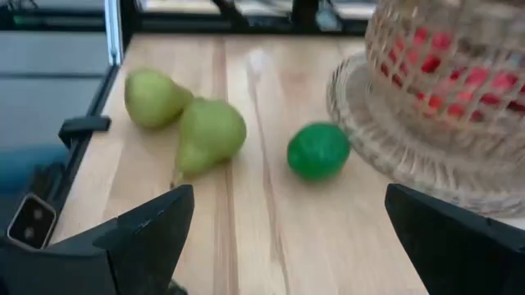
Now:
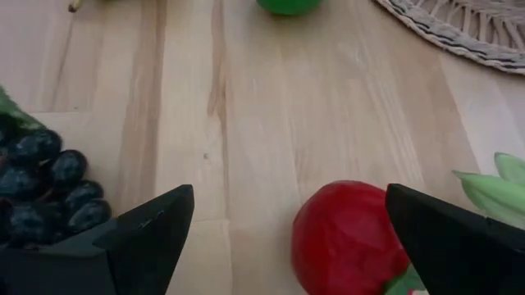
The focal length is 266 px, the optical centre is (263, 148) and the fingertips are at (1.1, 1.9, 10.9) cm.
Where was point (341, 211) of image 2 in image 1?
out of view
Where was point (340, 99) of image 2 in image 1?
[363, 241]
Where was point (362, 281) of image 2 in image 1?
out of view
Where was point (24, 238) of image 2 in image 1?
out of view
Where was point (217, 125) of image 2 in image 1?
[279, 269]
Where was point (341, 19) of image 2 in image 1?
[352, 179]
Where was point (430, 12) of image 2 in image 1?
[411, 167]
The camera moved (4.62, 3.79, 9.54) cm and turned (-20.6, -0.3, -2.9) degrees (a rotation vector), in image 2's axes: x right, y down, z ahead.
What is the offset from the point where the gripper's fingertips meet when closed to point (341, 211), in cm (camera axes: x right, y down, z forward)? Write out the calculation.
Match in image 1: out of view, so can't triangulate
Estimated depth ≈ 12.3 cm
Right of the camera = (x − centre x) × depth ÷ focal length = (341 − 263) × 12.3 ÷ 266 = 3.6 cm
Down from the camera = (y − centre y) × depth ÷ focal length = (211 − 148) × 12.3 ÷ 266 = 2.9 cm
From the fingertips = (right, down, depth) − fingertips = (3.6, 2.9, 12.3) − (1.1, 1.9, 10.9) = (2.5, 1.0, 1.4) cm
Would closing now pinch that exact spot? maybe
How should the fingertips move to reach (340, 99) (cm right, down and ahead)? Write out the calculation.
Match in image 1: (363, 241)
Lens distortion: small
With the camera's turn undone = (363, 241) rotated by (20.6, 0.3, 2.9) degrees = (356, 147)
Shift in y = 147 − 99 = 48 px
Pixels from centre = 147 − 148 = -1 px
Depth = (focal length × move down − pixels from centre × move ahead) ÷ shift = (266 × 3.79 − (-1) × 9.54) ÷ 48 = (1008.14 − (-9.54)) ÷ 48 = 1017.68 ÷ 48 = 21.2 cm
Right of the camera = (x − centre x) × depth ÷ focal length = (340 − 263) × 21.2 ÷ 266 = 6.1 cm
Down from the camera = (y − centre y) × depth ÷ focal length = (99 − 148) × 21.2 ÷ 266 = -3.9 cm
From the fingertips = (right, down, depth) − fingertips = (6.1, -3.9, 21.2) − (1.1, 1.9, 10.9) = (5.0, -5.8, 10.3) cm
Would closing now pinch that exact spot? no
